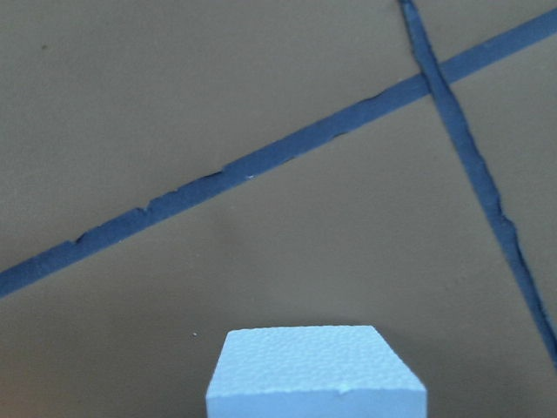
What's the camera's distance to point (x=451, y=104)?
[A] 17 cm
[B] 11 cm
[A]
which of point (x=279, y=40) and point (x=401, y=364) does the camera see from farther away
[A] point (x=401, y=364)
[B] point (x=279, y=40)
[B]
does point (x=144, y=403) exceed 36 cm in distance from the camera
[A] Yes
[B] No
[B]
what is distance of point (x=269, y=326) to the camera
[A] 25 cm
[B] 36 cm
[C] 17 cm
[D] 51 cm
[C]
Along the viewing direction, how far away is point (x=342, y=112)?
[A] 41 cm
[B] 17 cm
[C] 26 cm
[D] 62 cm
[B]
